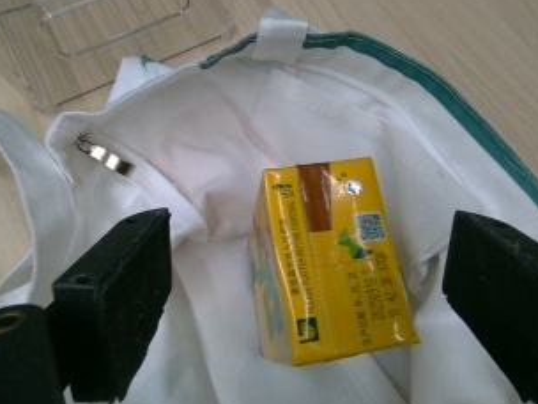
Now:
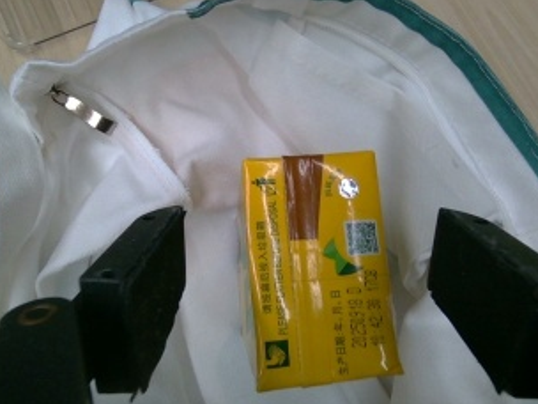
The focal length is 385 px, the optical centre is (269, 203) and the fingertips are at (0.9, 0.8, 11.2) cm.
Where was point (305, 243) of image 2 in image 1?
[322, 234]
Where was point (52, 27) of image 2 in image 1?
[71, 90]
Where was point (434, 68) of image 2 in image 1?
[411, 97]
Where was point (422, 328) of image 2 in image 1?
[431, 328]
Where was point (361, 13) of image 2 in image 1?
[345, 57]
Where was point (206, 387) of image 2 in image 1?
out of view
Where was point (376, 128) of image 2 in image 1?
[367, 152]
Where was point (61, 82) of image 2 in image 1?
[86, 132]
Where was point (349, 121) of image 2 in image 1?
[344, 148]
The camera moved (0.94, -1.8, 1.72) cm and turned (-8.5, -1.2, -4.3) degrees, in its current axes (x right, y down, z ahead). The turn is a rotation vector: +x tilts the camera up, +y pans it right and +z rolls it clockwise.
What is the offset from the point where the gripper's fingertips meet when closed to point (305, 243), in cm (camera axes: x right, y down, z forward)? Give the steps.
Same point in image 1: (322, 234)
Lens distortion: small
Without the rotation = (322, 234) rotated by (8.5, 1.2, 4.3) degrees = (330, 181)
Disparity in y = 181 - 243 = -62 px
Pixels from centre = 181 - 203 = -22 px
Depth = (focal length × move down - pixels from centre × move ahead) / disparity = (385 × (-1.8) - (-22) × 1.72) / (-62) = (-693 - (-37.84)) / (-62) = -655.16 / (-62) = 10.6 cm
Right of the camera = (x - centre x) × depth / focal length = (305 - 269) × 10.6 / 385 = 1.0 cm
Down from the camera = (y - centre y) × depth / focal length = (243 - 203) × 10.6 / 385 = 1.1 cm
Offset = (right, down, depth) - fingertips = (1.0, 1.1, 10.6) - (0.9, 0.8, 11.2) = (0.1, 0.3, -0.6) cm
Would the fingertips close on that exact spot? yes
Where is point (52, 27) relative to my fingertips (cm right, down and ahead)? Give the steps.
Same point in image 1: (71, 90)
Lens distortion: small
Without the rotation = (71, 90) rotated by (8.5, 1.2, 4.3) degrees = (81, 11)
Disparity in x = 81 - 52 = 29 px
Pixels from centre = 81 - 269 = -188 px
Depth = (focal length × move right - pixels from centre × move ahead) / disparity = (385 × 0.94 - (-188) × 1.72) / 29 = (361.9 - (-323.36)) / 29 = 685.26 / 29 = 23.6 cm
Right of the camera ≈ -13.5 cm
Down from the camera ≈ -10.9 cm
Offset = (right, down, depth) - fingertips = (-13.5, -10.9, 23.6) - (0.9, 0.8, 11.2) = (-14.4, -11.7, 12.4) cm
Would the fingertips close on that exact spot? no
